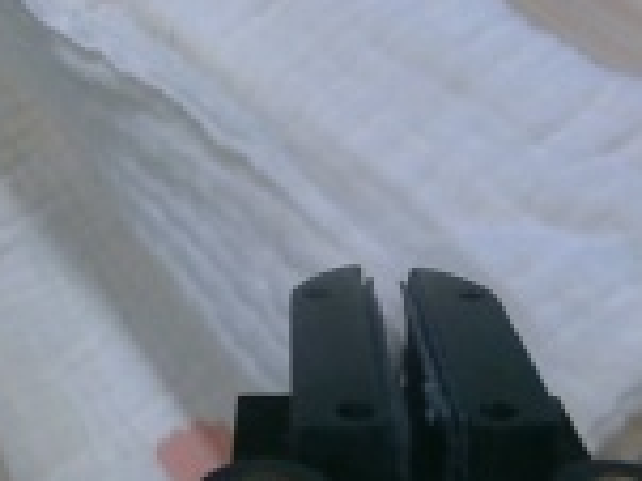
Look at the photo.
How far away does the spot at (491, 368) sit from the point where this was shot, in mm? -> 84 mm
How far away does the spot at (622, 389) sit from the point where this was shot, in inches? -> 5.3 in
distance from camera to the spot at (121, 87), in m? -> 0.181 m
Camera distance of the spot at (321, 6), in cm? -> 21.3 cm
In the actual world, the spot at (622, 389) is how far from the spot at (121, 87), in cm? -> 10.8 cm
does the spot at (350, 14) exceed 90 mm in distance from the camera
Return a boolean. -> true
